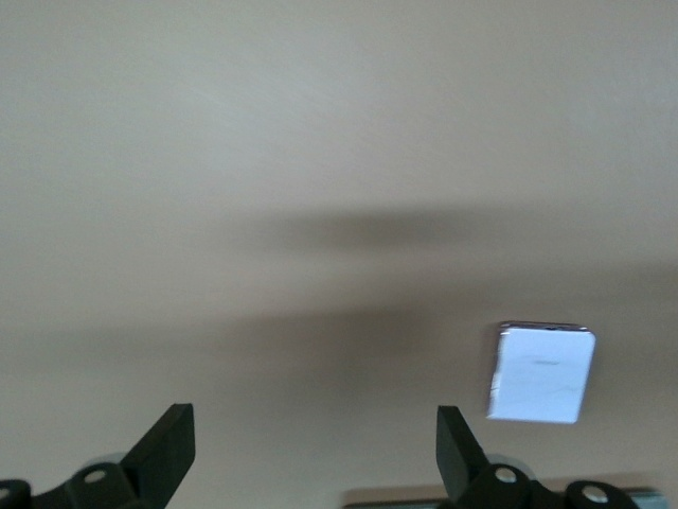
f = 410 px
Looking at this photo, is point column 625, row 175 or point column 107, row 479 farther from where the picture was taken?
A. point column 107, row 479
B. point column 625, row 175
B.
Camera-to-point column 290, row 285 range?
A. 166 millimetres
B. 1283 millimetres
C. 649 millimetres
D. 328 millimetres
D.
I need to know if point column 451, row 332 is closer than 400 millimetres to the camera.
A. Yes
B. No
A.
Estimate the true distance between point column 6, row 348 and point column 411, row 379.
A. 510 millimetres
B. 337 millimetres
B.
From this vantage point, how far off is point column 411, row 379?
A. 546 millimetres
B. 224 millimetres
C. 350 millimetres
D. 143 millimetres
C.
